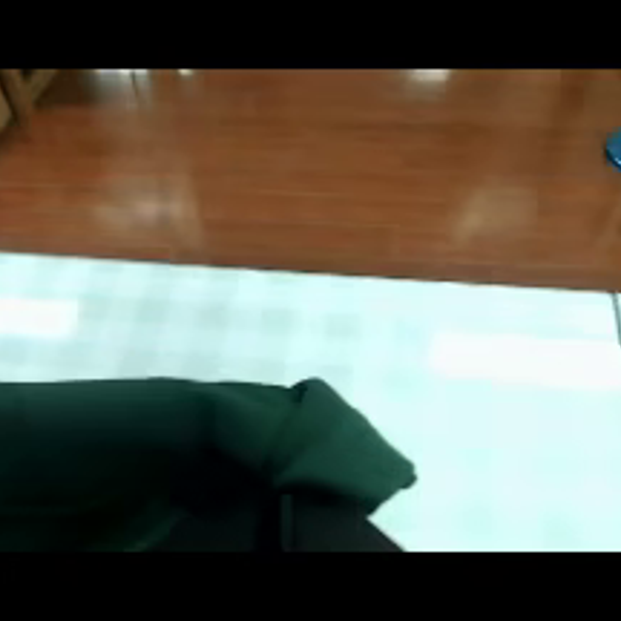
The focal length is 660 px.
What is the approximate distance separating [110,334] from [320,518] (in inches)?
26.96

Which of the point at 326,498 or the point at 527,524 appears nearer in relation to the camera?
the point at 326,498

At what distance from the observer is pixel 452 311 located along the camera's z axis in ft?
2.65

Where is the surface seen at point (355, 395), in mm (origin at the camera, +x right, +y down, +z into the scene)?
(50, 95, 736)

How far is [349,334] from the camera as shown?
2.580 feet

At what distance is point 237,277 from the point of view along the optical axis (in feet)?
2.77

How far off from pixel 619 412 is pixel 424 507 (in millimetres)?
240

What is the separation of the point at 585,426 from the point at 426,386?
0.17 metres

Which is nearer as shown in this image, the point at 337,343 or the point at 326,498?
the point at 326,498

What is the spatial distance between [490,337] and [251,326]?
0.28 metres

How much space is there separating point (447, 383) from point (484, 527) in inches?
6.45

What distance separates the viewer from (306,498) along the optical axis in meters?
0.16

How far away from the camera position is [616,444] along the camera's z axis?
2.296 ft

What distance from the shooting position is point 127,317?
2.631 feet

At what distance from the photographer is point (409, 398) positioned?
2.408ft

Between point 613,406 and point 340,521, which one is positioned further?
point 613,406

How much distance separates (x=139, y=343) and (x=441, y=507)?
389mm

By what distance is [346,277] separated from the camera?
33.39 inches

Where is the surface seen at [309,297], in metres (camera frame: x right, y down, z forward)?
(-0.002, -0.016, 0.822)

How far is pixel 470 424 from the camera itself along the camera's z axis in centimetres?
71.4

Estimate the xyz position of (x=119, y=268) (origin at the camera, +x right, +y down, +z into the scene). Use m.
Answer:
(-0.250, -0.055, 0.852)
